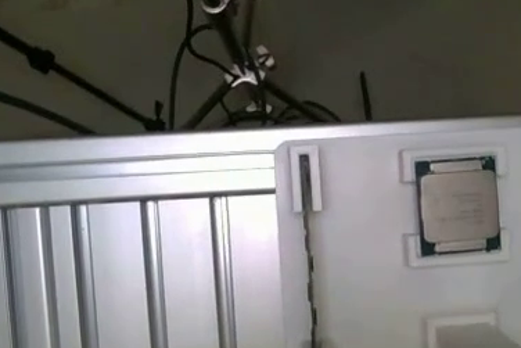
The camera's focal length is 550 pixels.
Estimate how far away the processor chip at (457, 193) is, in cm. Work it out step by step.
Physical size: about 5.0 cm
Edges: (455, 160), (461, 251)
Size in the image = sqrt((461 - 455)^2 + (251 - 160)^2) = 91 px
Distance from the camera = focal length * physical size / size in the image = 550 * 5.0 / 91 = 30.2 cm
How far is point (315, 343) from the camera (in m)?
0.294
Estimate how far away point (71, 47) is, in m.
1.127
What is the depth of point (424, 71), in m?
1.155
